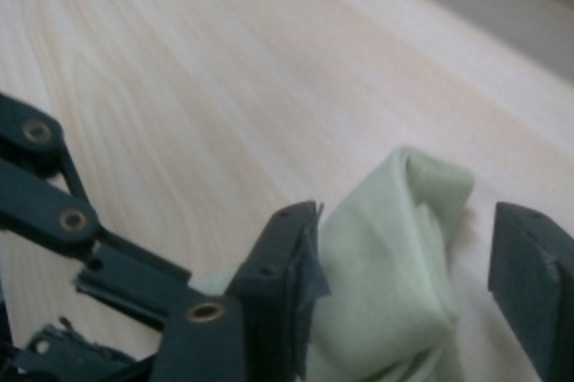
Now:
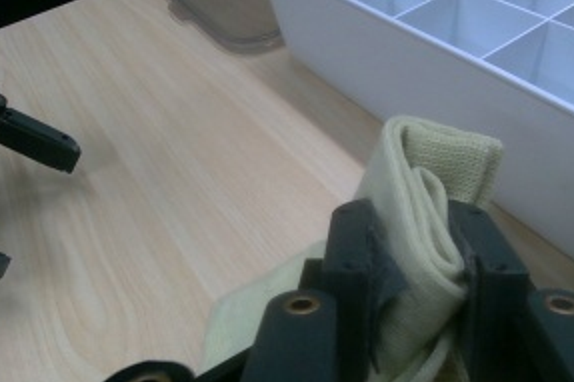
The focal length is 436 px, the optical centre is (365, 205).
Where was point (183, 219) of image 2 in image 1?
[243, 106]
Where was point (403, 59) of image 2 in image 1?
out of view
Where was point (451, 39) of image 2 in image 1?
out of view
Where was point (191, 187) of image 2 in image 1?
[249, 68]
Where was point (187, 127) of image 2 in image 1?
[237, 0]
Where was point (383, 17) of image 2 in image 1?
out of view
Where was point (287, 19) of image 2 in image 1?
out of view
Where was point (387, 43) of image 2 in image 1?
out of view
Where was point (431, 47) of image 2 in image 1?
out of view
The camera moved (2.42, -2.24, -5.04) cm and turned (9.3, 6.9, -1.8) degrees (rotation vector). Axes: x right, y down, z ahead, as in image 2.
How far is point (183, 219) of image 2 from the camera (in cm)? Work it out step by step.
In image 1: (243, 106)
Lens distortion: small
With the camera's turn undone = (243, 106) rotated by (-9.3, -6.9, 1.8) degrees = (190, 171)
Shift in y = 171 - 219 = -48 px
Pixels from centre = 171 - 205 = -34 px
Depth = (focal length · move down - pixels from centre · move ahead) / shift = (436 · (-2.24) - (-34) · (-5.04)) / (-48) = (-976.64 - 171.36) / (-48) = -1148 / (-48) = 23.9 cm
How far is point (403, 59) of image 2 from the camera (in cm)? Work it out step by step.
In image 1: out of view, so can't triangulate
Estimated depth ≈ 19.8 cm
